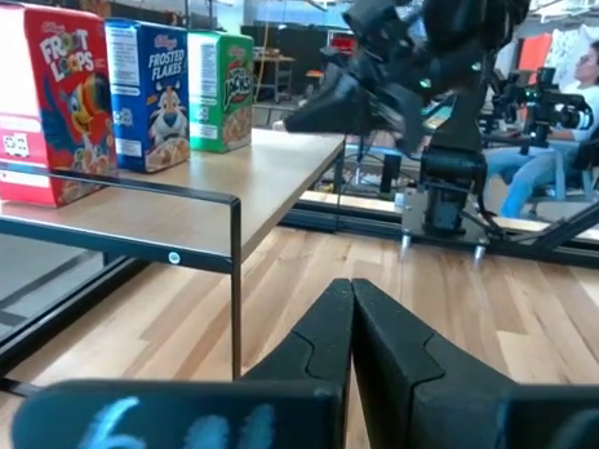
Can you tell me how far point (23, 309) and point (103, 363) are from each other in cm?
182.0

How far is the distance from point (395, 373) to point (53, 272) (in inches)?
96.08

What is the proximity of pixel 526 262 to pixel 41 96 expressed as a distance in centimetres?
60.2

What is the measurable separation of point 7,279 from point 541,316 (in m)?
2.344

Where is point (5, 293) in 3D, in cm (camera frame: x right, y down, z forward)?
(-134.3, 31.7, 195.1)

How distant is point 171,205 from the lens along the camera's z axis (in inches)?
11.89

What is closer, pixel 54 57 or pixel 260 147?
pixel 54 57

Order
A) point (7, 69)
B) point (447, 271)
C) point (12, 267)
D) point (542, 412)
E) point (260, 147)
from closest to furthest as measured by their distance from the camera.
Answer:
point (542, 412)
point (7, 69)
point (260, 147)
point (447, 271)
point (12, 267)

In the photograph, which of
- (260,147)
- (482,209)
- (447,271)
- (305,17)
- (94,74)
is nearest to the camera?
(94,74)

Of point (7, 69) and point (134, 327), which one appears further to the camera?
point (134, 327)

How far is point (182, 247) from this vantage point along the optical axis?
0.794 ft

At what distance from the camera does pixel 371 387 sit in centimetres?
8.1

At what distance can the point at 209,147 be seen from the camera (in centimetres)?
46.3

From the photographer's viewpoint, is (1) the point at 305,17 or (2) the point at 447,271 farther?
(1) the point at 305,17

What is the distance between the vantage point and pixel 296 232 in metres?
0.649

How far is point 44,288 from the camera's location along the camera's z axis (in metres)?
2.013

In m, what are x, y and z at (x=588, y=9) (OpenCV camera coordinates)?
(3.109, -2.316, 4.337)

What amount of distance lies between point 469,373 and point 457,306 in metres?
0.449

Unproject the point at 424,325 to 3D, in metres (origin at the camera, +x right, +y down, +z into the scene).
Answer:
(0.023, 0.019, 0.076)

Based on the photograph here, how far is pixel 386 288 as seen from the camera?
0.504 meters

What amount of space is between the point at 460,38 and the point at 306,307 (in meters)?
0.312

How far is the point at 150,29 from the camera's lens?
333 mm

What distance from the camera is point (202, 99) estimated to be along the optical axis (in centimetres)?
44.4
